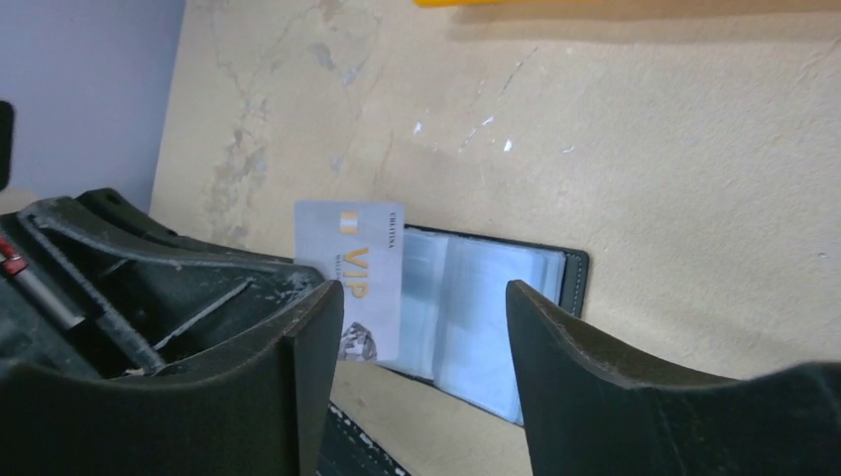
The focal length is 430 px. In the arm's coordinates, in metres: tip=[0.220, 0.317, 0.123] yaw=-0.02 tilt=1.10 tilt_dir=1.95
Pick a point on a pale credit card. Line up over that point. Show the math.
Pale credit card: at (348, 232)
Going straight down, the gripper lands at: (548, 283)
Offset right in the image ~ -0.066 m
Offset up in the image ~ 0.026 m
Image right, in the arm's axes = (cos(yaw), sin(yaw)) = (cos(-0.02), sin(-0.02)) = (1.000, -0.020)
Image up, in the arm's axes = (-sin(yaw), cos(yaw)) = (0.020, 1.000)
Move = offset right * image right + offset up * image up = -0.066 * (1.000, -0.020) + 0.026 * (0.020, 1.000) = (-0.065, 0.027) m
New position = tip + move = (0.220, 0.317) + (-0.065, 0.027) = (0.155, 0.344) m
Distance to move = sqrt((-0.065)**2 + 0.027**2) = 0.070 m
Lined up to begin with (within 0.02 m)? 0.070 >= 0.02, so no
